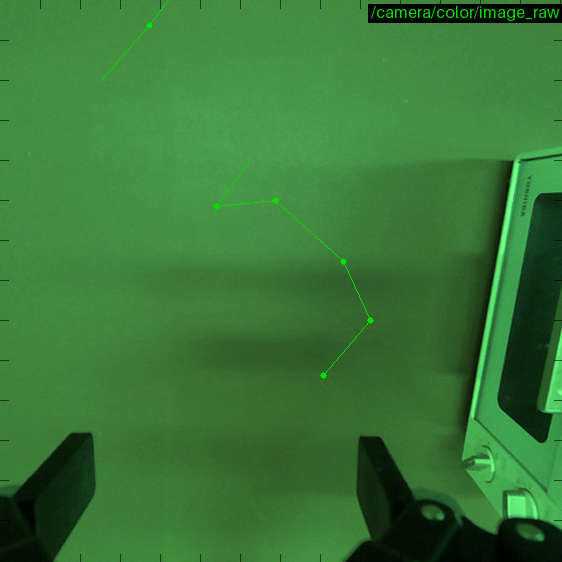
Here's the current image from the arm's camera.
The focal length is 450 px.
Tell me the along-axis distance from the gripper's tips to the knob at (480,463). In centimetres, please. 30.0 cm.
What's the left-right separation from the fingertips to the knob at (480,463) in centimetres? Right 23.9 cm.
